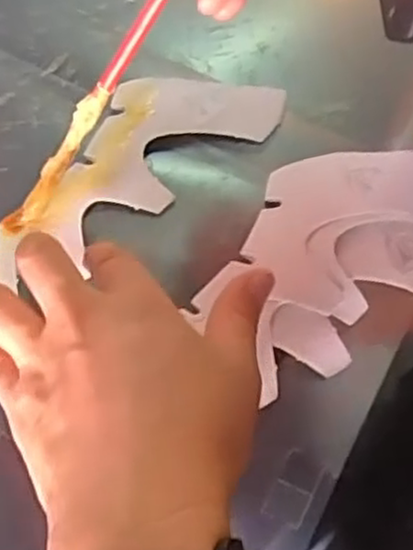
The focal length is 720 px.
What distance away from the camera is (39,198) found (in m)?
0.34

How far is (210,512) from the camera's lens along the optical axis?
0.21 metres

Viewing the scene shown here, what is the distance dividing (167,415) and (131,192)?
0.16 metres

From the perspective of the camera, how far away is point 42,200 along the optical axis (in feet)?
1.14

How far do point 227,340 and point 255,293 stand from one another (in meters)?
0.03

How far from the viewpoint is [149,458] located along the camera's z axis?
0.700 ft

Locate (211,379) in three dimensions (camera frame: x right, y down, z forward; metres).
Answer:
(0.002, 0.034, 0.246)

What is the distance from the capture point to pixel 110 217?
0.36 meters

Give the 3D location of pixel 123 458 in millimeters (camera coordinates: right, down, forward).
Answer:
(-24, 51, 214)

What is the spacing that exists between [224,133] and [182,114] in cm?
2.5

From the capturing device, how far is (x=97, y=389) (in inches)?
9.09

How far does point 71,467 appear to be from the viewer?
22.1 cm

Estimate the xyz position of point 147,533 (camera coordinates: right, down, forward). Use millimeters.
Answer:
(-16, 67, 201)

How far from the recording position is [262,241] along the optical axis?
0.34 m

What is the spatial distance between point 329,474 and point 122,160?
0.593 feet

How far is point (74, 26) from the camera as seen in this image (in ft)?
1.38

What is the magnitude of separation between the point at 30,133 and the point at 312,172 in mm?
153
